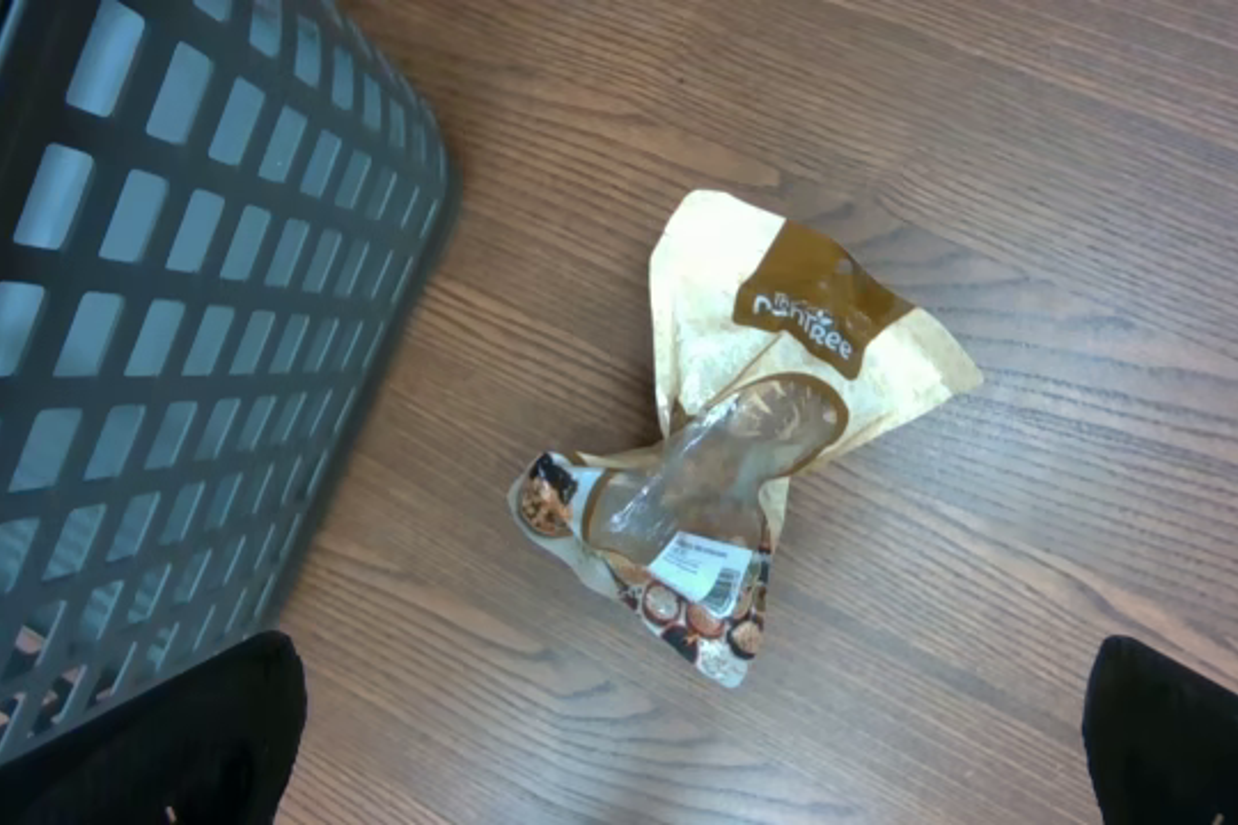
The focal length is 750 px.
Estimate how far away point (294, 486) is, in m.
0.39
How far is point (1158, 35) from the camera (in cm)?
35.4
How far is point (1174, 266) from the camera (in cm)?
35.5
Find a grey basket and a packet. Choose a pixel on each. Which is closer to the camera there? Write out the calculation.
Grey basket: pixel (207, 184), depth: about 23.6 cm
Packet: pixel (803, 363), depth: about 32.6 cm
Depths: 23.6 < 32.6
Closer to the camera: grey basket
